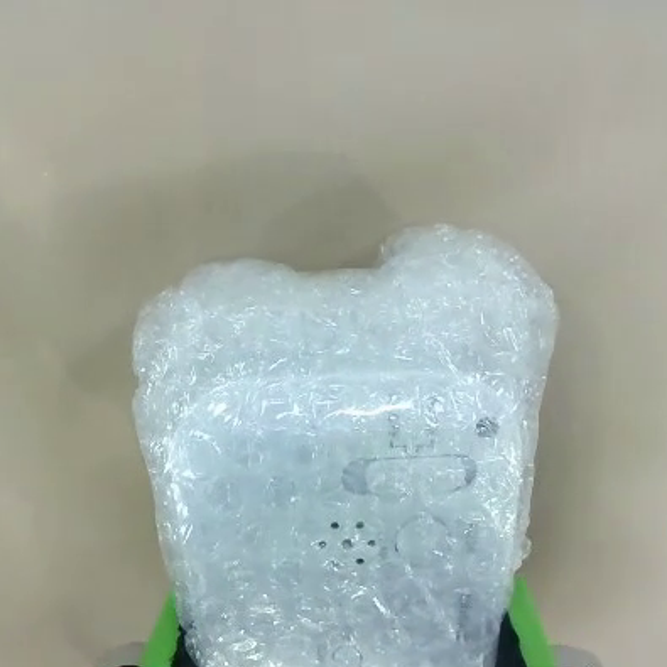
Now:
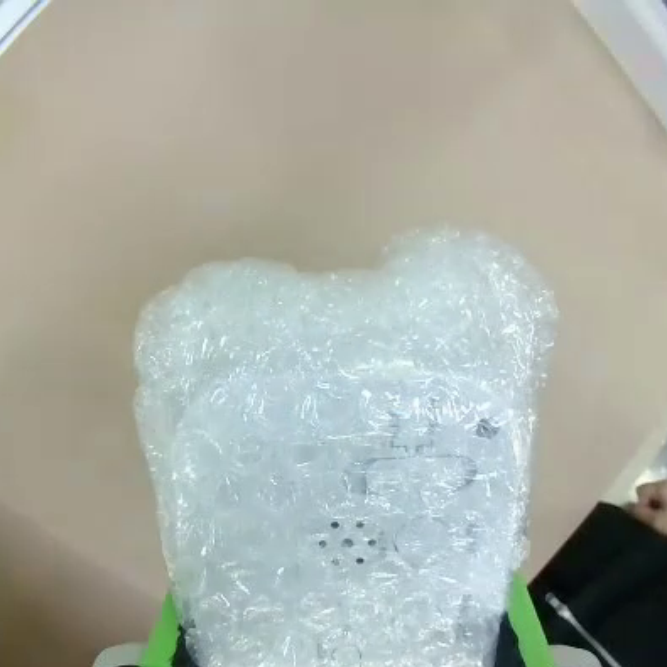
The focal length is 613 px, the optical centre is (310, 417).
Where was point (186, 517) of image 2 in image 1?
moved
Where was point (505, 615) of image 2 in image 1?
on the gripper
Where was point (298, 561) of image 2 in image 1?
moved
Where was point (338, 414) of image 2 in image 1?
moved
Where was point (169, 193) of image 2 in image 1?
[93, 79]
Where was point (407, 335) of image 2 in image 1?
moved
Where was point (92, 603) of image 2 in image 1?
out of view
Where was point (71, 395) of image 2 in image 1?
out of view
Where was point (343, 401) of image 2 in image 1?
moved
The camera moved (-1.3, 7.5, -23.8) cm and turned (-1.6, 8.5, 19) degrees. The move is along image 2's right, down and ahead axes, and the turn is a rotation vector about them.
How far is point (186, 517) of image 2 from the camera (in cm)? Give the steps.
In image 1: it moved, so can't triangulate
Depth ~ 10.8 cm
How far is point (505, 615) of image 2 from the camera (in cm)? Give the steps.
In image 1: it moves with the camera, so can't triangulate
Depth ~ 11.9 cm
